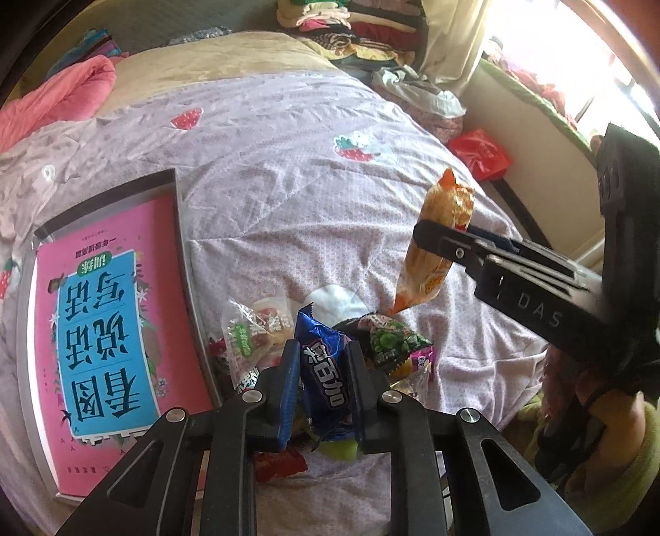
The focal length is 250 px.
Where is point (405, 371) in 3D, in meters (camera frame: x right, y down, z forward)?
(0.063, 0.070, 0.185)

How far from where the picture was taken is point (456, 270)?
26.2 cm

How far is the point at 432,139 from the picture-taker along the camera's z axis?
1.320ft

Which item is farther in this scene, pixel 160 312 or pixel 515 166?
pixel 515 166

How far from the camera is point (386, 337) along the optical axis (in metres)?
0.174

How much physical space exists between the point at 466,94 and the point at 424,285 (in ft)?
5.647

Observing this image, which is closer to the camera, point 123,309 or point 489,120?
point 123,309

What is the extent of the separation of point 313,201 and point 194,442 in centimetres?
23.9

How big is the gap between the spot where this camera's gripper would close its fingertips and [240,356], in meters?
0.055

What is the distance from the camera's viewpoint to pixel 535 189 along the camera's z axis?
101.8 cm

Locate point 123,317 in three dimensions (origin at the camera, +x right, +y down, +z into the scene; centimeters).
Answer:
(-17.7, 3.1, 17.1)

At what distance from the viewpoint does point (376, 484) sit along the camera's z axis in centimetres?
16.0

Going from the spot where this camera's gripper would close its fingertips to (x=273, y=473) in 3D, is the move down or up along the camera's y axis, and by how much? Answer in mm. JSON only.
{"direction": "down", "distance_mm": 89}

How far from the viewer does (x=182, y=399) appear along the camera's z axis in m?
0.157

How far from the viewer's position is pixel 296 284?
0.213 meters

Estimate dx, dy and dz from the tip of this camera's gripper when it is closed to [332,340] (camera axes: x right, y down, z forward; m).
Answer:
(0.004, -0.007, -0.011)

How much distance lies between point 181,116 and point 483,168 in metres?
1.394

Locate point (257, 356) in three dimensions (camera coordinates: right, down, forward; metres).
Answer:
(-0.043, 0.047, 0.153)

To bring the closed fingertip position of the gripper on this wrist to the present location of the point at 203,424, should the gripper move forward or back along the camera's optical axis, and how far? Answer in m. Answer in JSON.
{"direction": "back", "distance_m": 0.066}

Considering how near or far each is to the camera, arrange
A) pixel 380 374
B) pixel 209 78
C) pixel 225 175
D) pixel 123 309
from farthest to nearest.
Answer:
pixel 209 78 → pixel 225 175 → pixel 123 309 → pixel 380 374

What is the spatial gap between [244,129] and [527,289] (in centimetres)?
38.2

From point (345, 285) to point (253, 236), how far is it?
96 mm

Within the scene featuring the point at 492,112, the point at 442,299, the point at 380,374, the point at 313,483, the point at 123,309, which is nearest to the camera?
the point at 380,374

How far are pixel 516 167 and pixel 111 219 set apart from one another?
172.6 centimetres

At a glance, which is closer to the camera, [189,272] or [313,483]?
[313,483]

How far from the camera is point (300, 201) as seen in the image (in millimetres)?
255

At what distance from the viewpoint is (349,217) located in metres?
0.249
